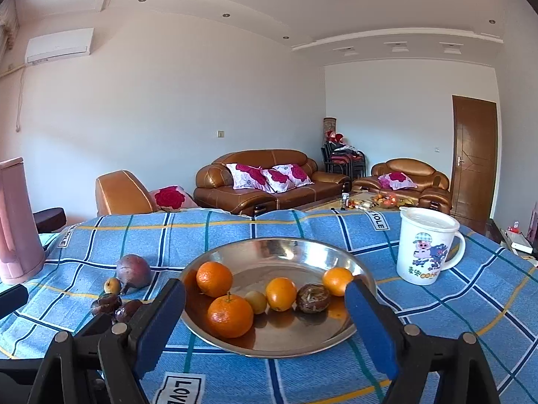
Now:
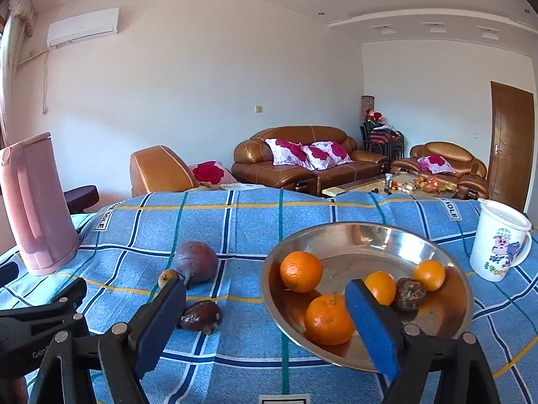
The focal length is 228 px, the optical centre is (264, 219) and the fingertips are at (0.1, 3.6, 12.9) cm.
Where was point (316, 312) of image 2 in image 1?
[214, 309]
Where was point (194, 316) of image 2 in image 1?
[123, 310]
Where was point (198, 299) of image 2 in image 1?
[129, 301]
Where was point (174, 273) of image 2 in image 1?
[116, 281]
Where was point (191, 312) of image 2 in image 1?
[121, 307]
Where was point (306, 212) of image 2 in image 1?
[228, 230]
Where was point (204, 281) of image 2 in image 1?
[140, 287]
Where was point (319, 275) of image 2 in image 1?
[228, 282]
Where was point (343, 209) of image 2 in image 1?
[262, 226]
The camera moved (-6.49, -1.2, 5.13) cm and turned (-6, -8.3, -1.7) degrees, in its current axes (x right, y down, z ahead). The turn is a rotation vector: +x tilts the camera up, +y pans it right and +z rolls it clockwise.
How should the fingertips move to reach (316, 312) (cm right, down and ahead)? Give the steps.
Same point in image 1: (214, 309)
Lens distortion: too large to triangulate
Depth ≈ 17.5 cm
Right of the camera ≈ 4.3 cm
Down from the camera ≈ 7.8 cm
From the fingertips = (right, down, depth) - fingertips = (4.3, 7.8, 17.5) - (0.1, 3.6, 12.9) = (4.2, 4.2, 4.6) cm
Would the fingertips close on that exact spot? no
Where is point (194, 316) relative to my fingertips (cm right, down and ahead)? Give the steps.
Same point in image 1: (123, 310)
Lens distortion: too large to triangulate
Depth ≈ 17.9 cm
Right of the camera ≈ -6.1 cm
Down from the camera ≈ 8.5 cm
From the fingertips = (right, down, depth) - fingertips = (-6.1, 8.5, 17.9) - (0.1, 3.6, 12.9) = (-6.2, 4.9, 5.0) cm
Would the fingertips close on that exact spot? no
